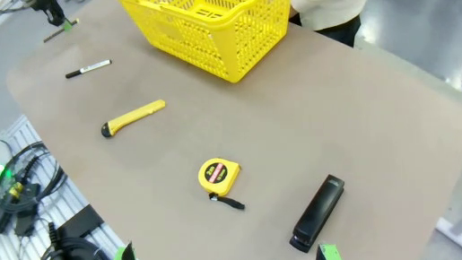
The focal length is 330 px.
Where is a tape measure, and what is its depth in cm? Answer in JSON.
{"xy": [219, 172], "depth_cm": 53.0}
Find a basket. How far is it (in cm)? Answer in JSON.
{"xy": [207, 2], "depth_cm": 79.4}
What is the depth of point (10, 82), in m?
0.861
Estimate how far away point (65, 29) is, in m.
0.922
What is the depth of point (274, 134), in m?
0.571
